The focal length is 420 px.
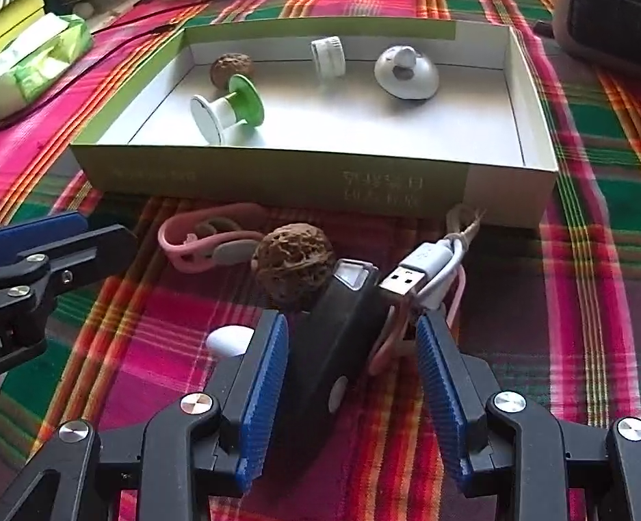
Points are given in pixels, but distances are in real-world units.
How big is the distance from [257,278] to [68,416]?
0.103 meters

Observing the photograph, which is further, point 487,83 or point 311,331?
point 487,83

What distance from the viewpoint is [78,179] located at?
23.7 cm

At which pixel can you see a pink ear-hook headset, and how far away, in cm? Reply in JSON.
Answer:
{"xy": [208, 241], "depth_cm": 16.8}

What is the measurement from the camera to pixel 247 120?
0.225m

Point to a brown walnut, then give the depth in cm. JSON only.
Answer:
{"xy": [293, 265], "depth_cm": 14.9}

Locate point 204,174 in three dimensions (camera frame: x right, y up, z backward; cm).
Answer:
(-5.5, 3.9, -19.0)

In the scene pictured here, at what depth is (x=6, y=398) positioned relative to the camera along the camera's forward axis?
15.1cm

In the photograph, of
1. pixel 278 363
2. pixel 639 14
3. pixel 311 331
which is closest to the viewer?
pixel 278 363

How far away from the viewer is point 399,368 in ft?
0.478

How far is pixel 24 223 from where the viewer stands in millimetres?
153

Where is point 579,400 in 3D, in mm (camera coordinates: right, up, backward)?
(92, -53, -126)

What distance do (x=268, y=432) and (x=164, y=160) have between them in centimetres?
14.4

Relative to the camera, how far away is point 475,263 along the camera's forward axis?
0.548 ft

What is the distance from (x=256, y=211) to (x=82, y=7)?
568 millimetres

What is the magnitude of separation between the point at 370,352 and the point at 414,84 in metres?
0.165

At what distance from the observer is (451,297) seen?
15.5cm

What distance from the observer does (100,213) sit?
0.213 m

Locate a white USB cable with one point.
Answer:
(420,278)

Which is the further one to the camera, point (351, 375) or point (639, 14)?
point (639, 14)
